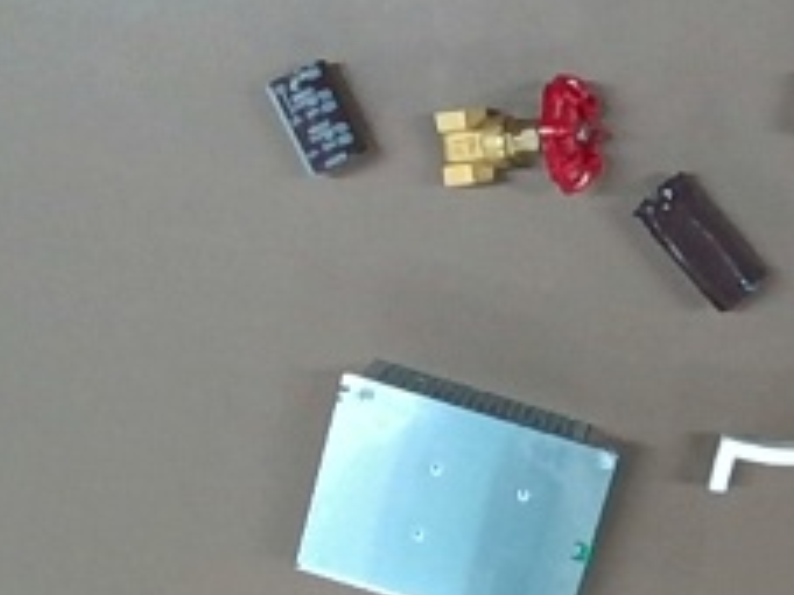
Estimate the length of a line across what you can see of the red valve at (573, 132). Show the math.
Physical span ≈ 4.9 cm
Endpoints: (573, 78), (573, 190)
Span in pixels = 190 - 78 = 112 px
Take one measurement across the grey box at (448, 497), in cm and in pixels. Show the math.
Physical span ≈ 12.8 cm
Endpoints: (324, 460), (591, 541)
Span in pixels = sqrt((591 - 324)^2 + (541 - 460)^2) = 279 px
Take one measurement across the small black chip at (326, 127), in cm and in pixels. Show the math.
Physical span ≈ 4.6 cm
Endpoints: (298, 70), (343, 161)
Span in pixels = sqrt((343 - 298)^2 + (161 - 70)^2) = 102 px
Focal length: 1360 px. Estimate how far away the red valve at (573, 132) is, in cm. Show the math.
Distance from the camera = focal length * physical span / span in pixels = 1360 * 4.9 / 112 = 59.5 cm
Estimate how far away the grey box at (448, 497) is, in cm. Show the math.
Distance from the camera = focal length * physical span / span in pixels = 1360 * 12.8 / 279 = 62.4 cm
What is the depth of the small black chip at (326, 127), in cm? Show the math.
Distance from the camera = focal length * physical span / span in pixels = 1360 * 4.6 / 102 = 61.3 cm
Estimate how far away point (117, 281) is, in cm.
65.7
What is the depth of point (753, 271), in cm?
61.9
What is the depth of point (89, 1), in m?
0.635
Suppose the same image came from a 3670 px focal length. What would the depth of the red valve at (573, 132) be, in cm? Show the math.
Distance from the camera = focal length * physical span / span in pixels = 3670 * 4.9 / 112 = 160.6 cm
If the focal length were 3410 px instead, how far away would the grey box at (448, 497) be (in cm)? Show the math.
Distance from the camera = focal length * physical span / span in pixels = 3410 * 12.8 / 279 = 156.4 cm
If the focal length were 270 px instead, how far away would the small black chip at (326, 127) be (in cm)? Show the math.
Distance from the camera = focal length * physical span / span in pixels = 270 * 4.6 / 102 = 12.2 cm
